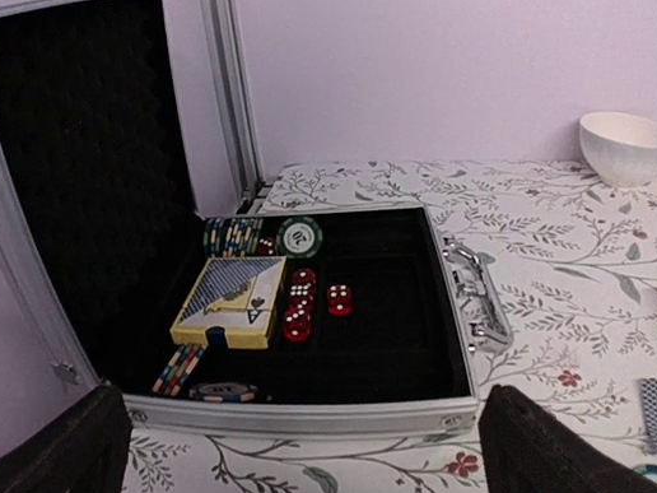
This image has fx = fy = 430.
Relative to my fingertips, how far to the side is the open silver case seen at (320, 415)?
8 millimetres to the right
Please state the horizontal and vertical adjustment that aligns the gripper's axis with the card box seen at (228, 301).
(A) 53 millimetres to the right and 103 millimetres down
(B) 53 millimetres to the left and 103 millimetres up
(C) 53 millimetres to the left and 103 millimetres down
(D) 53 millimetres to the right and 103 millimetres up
C
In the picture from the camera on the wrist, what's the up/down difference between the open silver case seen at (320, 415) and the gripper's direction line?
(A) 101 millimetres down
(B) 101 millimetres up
A
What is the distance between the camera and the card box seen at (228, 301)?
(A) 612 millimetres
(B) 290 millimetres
B
